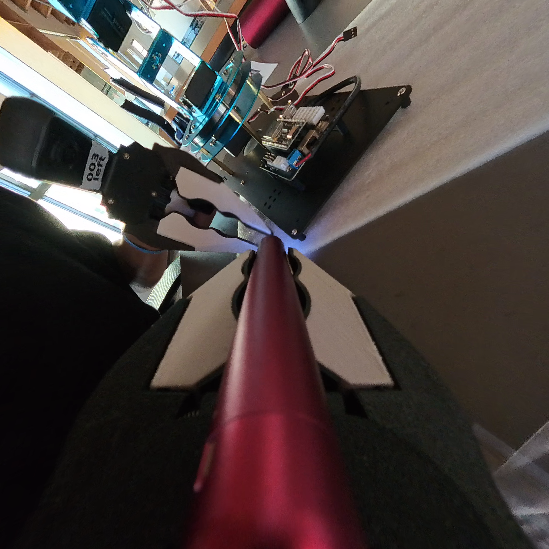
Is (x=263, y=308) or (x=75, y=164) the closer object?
(x=263, y=308)

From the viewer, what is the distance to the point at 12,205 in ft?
0.870

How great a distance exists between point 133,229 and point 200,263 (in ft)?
0.358

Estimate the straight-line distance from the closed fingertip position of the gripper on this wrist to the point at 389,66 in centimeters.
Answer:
19.5

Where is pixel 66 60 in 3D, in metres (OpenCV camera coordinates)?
(-3.600, -3.704, 3.986)

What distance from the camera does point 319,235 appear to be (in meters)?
0.182

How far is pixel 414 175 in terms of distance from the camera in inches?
5.71

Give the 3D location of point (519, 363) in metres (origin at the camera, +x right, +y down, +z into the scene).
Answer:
(0.094, 0.034, 0.088)

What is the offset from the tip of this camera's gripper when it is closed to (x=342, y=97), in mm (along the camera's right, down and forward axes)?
(63, -145, 56)

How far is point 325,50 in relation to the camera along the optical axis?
0.286 meters

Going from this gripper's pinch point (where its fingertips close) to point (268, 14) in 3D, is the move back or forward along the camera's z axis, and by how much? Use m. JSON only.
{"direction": "forward", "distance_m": 0.323}

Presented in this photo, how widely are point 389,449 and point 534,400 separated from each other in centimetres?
7.9

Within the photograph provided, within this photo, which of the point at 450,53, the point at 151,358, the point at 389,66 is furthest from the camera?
the point at 389,66

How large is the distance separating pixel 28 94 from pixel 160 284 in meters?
5.050

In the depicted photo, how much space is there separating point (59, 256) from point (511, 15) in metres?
0.444

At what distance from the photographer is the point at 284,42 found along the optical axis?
0.428 metres

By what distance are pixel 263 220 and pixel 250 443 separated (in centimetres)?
21.9

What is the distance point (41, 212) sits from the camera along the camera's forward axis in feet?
0.965

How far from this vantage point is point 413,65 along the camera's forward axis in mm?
178

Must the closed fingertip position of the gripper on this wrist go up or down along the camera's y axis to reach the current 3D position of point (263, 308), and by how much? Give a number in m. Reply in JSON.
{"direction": "down", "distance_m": 0.026}

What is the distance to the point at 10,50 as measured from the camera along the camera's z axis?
9.965 feet

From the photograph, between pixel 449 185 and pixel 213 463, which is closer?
pixel 213 463

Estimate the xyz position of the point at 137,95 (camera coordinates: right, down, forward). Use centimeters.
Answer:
(-76.9, -100.3, 129.1)

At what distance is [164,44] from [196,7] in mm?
5729

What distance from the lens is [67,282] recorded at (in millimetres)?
256

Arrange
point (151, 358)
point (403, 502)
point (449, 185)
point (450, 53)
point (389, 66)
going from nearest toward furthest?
point (403, 502)
point (151, 358)
point (449, 185)
point (450, 53)
point (389, 66)
